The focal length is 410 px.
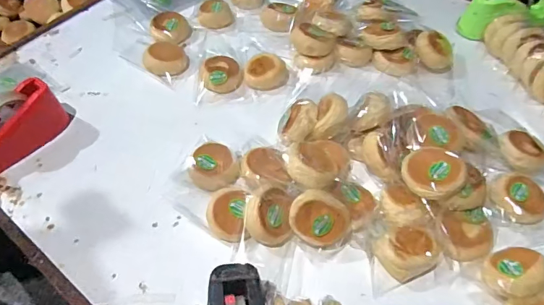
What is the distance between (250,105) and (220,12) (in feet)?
0.94

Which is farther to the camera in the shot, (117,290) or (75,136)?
(75,136)

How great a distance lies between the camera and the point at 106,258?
0.67 metres

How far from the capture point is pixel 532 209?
0.72 meters

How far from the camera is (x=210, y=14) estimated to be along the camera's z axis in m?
0.98

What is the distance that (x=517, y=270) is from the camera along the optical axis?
2.025ft

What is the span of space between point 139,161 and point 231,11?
0.45 m

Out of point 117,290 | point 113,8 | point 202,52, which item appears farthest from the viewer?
point 113,8

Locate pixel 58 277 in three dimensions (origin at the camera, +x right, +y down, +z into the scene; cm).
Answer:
(-33.9, 19.8, 63.8)

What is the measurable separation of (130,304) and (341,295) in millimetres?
326

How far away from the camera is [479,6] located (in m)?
1.00

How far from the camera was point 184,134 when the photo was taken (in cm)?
80.8

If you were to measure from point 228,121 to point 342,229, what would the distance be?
319mm

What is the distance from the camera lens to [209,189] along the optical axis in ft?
2.37

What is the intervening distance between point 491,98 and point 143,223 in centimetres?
73.5

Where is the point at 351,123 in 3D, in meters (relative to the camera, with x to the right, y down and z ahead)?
(0.144, -0.052, 0.755)

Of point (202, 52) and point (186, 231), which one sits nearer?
point (186, 231)

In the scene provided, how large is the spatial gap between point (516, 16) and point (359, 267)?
0.70 metres

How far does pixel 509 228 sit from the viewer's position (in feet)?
2.32

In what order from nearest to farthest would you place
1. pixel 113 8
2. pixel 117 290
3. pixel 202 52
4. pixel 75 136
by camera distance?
pixel 117 290 < pixel 75 136 < pixel 202 52 < pixel 113 8

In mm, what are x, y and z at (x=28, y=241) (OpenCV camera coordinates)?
(-407, 149, 666)

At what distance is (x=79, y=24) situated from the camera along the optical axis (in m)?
0.99

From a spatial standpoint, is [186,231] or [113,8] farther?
[113,8]
